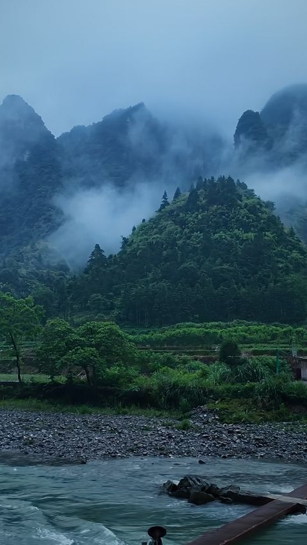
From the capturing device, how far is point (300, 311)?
7072 centimetres

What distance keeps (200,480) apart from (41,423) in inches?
498

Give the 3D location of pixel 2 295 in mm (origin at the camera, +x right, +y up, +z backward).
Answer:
(-10094, -1561, -38171)

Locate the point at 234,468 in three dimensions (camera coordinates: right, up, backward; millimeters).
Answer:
(2542, -6181, -17811)

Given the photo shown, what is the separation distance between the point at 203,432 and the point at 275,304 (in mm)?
51141

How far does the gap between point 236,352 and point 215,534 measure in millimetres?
24673

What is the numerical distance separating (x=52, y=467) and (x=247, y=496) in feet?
23.0

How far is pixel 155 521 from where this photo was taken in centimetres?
1231

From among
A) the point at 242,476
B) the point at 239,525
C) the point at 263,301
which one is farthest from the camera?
the point at 263,301

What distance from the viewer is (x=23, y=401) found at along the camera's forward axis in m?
32.4

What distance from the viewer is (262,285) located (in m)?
75.5

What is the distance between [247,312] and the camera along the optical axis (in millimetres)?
73224

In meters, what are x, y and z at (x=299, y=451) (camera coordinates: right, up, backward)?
(5.03, -6.17, -19.51)

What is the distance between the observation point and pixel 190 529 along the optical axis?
38.3ft

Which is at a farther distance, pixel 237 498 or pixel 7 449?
pixel 7 449

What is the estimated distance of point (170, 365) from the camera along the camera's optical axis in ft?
133

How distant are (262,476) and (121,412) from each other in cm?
1289

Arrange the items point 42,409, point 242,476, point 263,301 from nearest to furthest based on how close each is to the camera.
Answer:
point 242,476 → point 42,409 → point 263,301

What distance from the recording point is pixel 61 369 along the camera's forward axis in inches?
1307

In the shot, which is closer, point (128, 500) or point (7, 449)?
point (128, 500)

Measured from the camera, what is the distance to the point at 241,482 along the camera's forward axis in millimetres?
15715

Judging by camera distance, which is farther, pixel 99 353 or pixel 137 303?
pixel 137 303

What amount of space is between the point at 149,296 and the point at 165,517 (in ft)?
202
